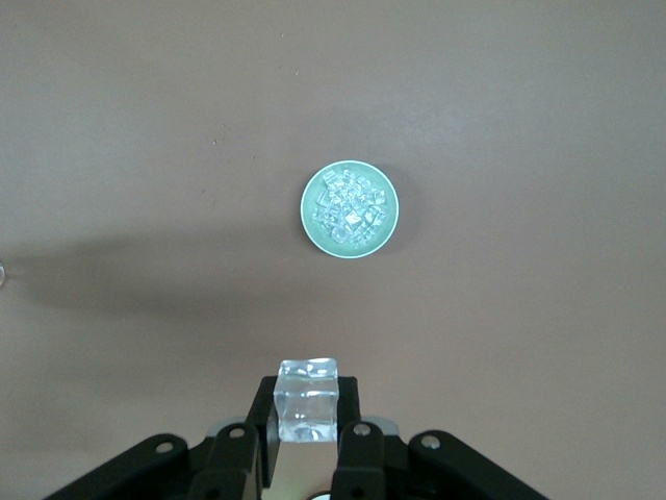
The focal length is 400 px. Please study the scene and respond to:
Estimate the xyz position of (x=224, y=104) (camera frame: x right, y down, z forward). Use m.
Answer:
(-0.161, -0.212, 0.580)

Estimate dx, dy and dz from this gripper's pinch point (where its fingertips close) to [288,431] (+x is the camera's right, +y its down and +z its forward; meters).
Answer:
(-0.005, 0.003, -0.025)

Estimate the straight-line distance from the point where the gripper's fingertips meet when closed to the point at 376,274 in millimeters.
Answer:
463

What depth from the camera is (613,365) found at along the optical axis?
633 millimetres

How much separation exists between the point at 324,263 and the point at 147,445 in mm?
515

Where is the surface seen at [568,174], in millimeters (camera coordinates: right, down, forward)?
(337, -111, 577)

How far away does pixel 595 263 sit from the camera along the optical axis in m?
0.601

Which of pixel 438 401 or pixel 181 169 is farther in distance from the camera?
pixel 438 401

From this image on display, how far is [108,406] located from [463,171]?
70.6 centimetres

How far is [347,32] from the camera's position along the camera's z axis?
1.811 feet

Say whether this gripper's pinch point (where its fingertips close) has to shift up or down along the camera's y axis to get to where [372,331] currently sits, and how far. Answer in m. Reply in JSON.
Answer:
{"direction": "down", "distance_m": 0.067}

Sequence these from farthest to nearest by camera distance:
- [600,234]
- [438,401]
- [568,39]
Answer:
[438,401]
[600,234]
[568,39]

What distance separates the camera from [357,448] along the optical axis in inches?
4.27

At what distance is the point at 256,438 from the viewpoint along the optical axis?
0.116 m

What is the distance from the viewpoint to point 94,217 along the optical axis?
625 mm

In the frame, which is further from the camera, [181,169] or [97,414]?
[97,414]

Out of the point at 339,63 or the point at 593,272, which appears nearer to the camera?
the point at 339,63

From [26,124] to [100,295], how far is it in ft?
0.917

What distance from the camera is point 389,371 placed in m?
0.654

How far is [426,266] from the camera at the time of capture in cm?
61.4

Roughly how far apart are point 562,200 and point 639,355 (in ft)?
0.930

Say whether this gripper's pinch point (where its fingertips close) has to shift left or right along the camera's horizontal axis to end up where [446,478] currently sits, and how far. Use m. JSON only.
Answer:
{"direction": "right", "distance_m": 0.038}

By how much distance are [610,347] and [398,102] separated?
1.648ft

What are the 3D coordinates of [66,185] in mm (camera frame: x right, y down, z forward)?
(-416, -102, 617)

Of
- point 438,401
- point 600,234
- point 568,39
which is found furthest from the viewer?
point 438,401

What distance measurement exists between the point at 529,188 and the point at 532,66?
167mm

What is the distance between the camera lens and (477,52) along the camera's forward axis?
550mm
